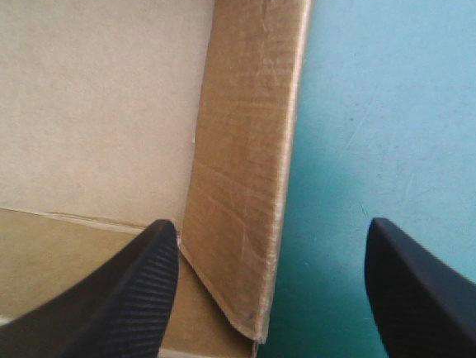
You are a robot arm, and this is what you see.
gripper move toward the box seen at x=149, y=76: 7.1cm to the left / 2.2cm up / 14.3cm forward
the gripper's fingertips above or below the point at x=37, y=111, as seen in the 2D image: below
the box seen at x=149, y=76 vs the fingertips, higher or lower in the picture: higher
